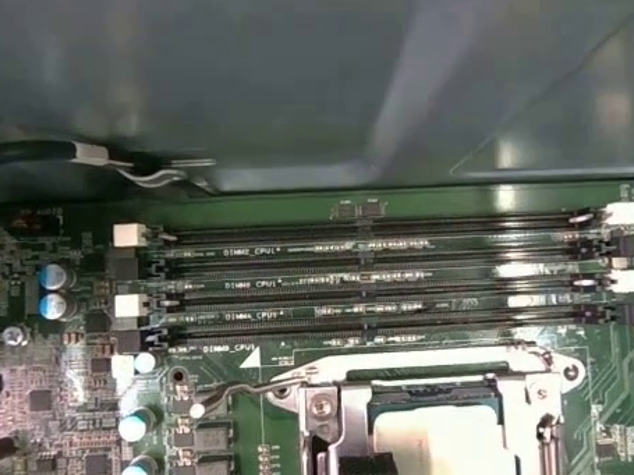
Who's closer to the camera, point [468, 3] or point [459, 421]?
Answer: Point [468, 3] is in front.
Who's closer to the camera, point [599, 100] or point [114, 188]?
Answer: Point [599, 100] is in front.
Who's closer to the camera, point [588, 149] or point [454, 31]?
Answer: Point [454, 31] is in front.
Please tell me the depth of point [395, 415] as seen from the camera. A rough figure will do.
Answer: Close to 0.17 m.
